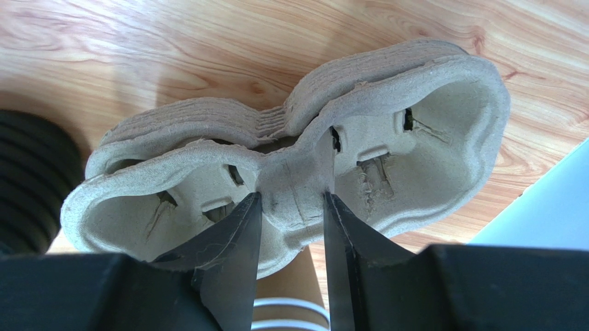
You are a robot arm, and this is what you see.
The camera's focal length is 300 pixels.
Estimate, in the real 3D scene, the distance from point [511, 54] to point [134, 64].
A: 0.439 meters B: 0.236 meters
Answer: B
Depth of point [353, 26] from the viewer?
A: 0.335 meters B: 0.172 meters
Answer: B
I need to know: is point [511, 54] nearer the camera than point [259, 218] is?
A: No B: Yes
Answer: A
